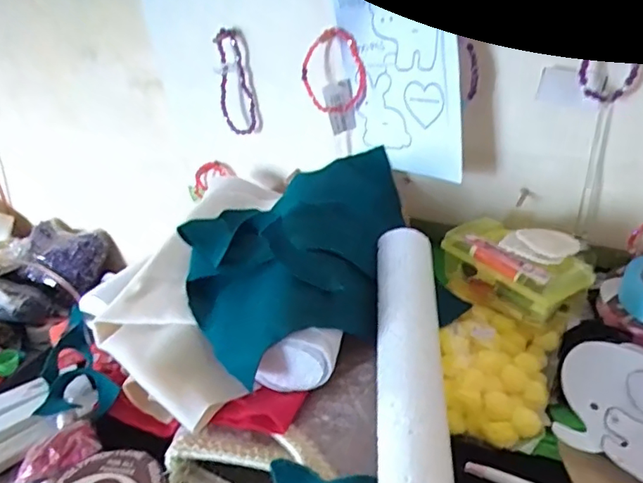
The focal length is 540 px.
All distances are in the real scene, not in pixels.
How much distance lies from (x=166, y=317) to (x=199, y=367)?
0.078 metres

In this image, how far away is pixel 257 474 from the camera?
417mm

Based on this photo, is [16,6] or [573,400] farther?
[16,6]

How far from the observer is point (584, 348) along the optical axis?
17.84 inches

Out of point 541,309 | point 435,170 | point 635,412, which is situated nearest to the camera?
point 635,412

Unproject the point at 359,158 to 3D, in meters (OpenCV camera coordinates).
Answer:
(0.042, -0.093, 0.607)

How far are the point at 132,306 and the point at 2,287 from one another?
54.6cm

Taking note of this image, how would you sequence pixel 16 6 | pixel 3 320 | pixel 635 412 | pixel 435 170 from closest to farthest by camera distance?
pixel 635 412, pixel 435 170, pixel 16 6, pixel 3 320

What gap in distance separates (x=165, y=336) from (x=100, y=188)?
2.050 ft

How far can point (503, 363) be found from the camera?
1.485 ft

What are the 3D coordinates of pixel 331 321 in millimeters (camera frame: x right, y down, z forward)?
(8, 66, 446)

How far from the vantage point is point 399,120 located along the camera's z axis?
22.81 inches

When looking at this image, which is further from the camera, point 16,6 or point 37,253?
point 37,253

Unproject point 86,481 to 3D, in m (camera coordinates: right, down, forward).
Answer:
(-0.185, 0.189, 0.425)

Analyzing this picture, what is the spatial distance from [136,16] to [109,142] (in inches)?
12.02

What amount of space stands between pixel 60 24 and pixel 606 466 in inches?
33.42

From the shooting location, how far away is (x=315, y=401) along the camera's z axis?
17.03 inches

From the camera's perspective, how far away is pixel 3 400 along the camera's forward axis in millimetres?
540

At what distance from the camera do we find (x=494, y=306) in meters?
0.507

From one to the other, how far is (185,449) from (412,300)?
0.219m

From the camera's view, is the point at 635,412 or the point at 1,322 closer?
the point at 635,412

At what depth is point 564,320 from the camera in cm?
49.3

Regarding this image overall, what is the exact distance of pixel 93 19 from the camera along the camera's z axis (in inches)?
29.01
